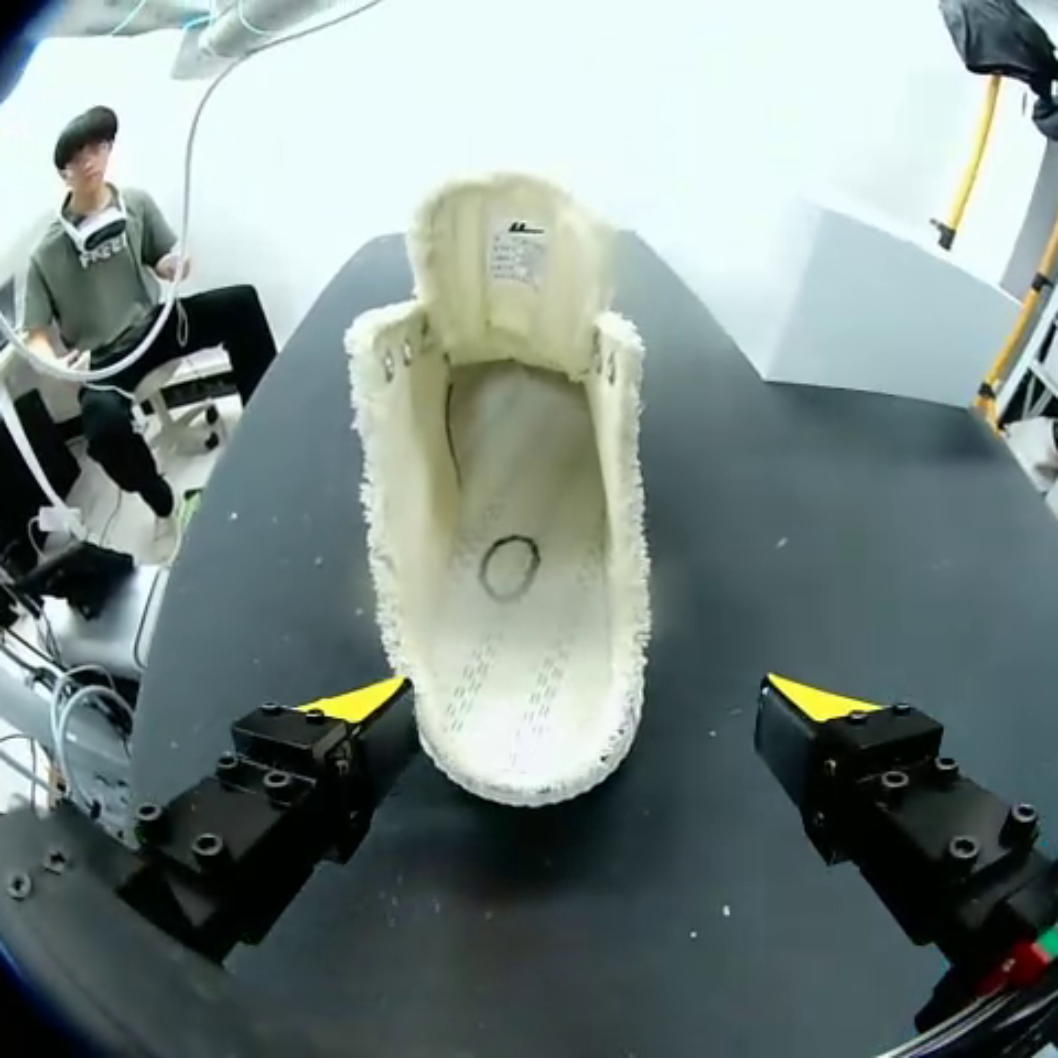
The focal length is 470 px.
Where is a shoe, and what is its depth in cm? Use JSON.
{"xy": [510, 516], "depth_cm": 19.5}
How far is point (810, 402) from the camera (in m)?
0.308
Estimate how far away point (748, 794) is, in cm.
13.9
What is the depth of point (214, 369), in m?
1.288
